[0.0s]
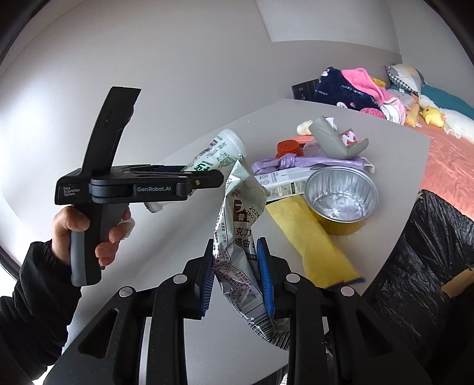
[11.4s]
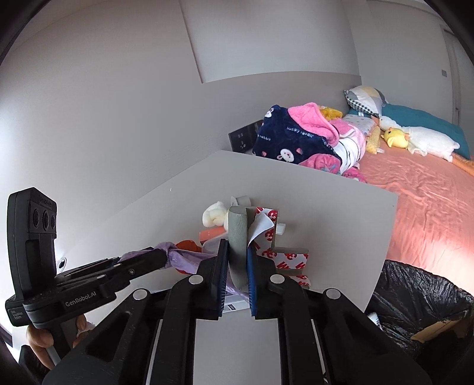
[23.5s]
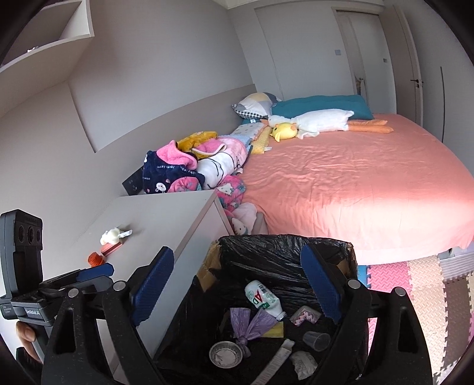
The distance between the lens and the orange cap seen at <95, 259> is 30.7 centimeters.
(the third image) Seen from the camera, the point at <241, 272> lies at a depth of 47.3 centimeters.
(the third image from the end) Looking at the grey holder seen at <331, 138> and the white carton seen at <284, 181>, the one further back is the white carton.
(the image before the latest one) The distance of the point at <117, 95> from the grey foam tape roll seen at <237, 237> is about 42.2 centimeters.
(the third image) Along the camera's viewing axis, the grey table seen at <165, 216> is 41.9 centimeters out.
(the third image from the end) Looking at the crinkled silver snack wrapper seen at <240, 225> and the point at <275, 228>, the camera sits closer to the crinkled silver snack wrapper seen at <240, 225>.
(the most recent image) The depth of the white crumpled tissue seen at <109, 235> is 34.8 centimeters.
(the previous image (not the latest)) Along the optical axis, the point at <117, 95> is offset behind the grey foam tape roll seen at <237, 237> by 18.9 centimeters.
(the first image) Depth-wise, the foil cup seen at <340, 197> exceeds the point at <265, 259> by 9.9 centimeters.
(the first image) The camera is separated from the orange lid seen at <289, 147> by 25.2 centimeters.
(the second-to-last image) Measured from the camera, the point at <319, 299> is 6.8 centimeters away.
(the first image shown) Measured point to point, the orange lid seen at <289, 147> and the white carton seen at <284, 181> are 7.2 centimeters apart.
